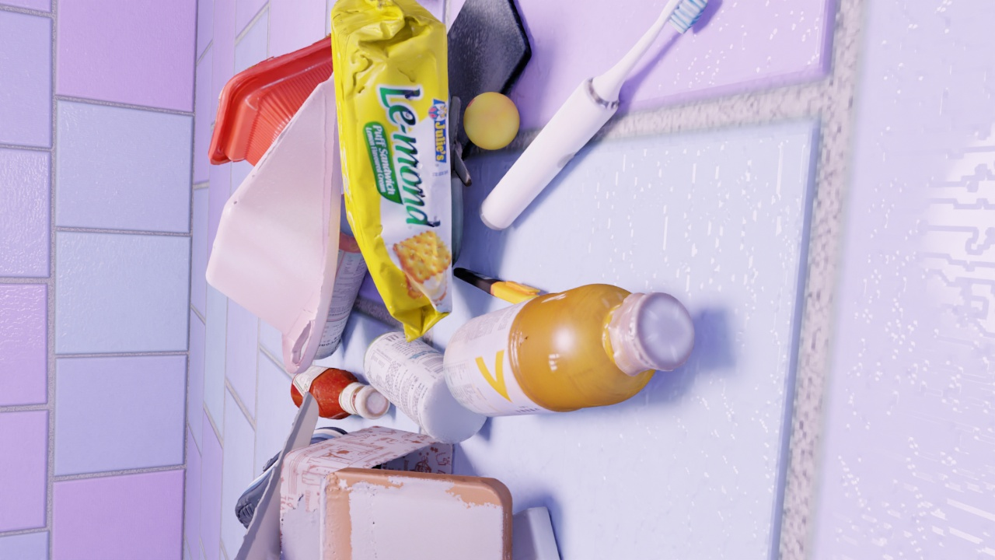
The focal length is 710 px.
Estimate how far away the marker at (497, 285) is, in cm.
52.6
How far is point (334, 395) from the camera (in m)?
0.769
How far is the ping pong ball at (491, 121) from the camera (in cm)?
50.8
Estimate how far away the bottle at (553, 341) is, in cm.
40.9
